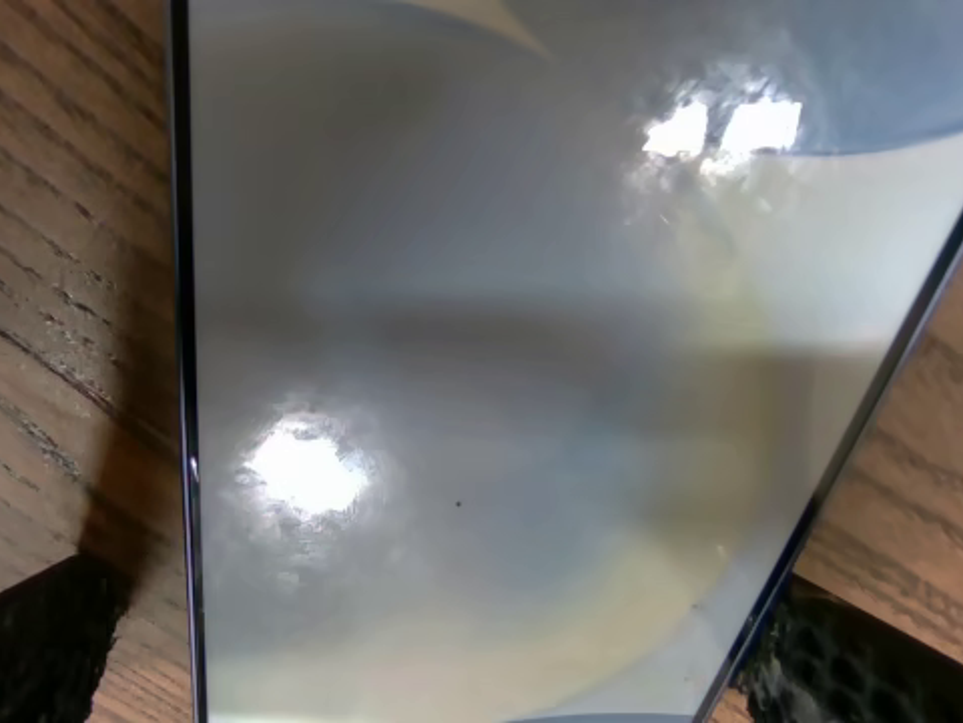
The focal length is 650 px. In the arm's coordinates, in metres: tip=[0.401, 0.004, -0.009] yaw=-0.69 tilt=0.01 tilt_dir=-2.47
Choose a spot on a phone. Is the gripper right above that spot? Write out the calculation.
Phone: pixel (548, 362)
Going straight down, the gripper lands at: (422, 592)
Offset right in the image ≈ 0.016 m
Offset up in the image ≈ 0.038 m
Image right, in the arm's axes = (cos(yaw), sin(yaw)) = (cos(-0.69), sin(-0.69)) = (0.771, -0.637)
Image up, in the arm's axes = (-sin(yaw), cos(yaw)) = (0.637, 0.771)
Move = offset right × image right + offset up × image up = 0.016 × (0.771, -0.637) + 0.038 × (0.637, 0.771) = (0.037, 0.019) m
Target = tip + move = (0.401, 0.004) + (0.037, 0.019) = (0.438, 0.023) m
Distance to move = √(0.037² + 0.019²) = 0.042 m
Lined up (within 0.02 m)? 0.042 ≥ 0.02, so no
